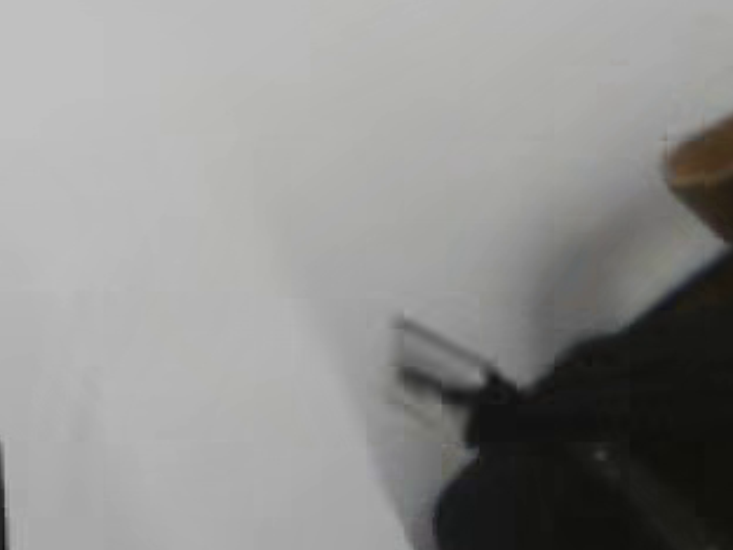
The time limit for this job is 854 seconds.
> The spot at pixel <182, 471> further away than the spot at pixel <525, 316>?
no
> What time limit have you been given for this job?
854 seconds
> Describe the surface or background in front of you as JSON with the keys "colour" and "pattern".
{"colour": "pale grey-white", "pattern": "plain"}
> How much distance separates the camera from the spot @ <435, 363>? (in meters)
0.335
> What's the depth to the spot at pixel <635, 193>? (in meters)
0.384
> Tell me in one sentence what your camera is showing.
A blurry view of a plain pale surface with soft shadows, a black device with thin prongs at the lower right, and part of a brown object at the right edge.
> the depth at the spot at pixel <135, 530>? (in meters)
0.289
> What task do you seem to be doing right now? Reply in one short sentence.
The task isn't clear from this blurry view, which only shows a dark gripper-like part near a pale surface.
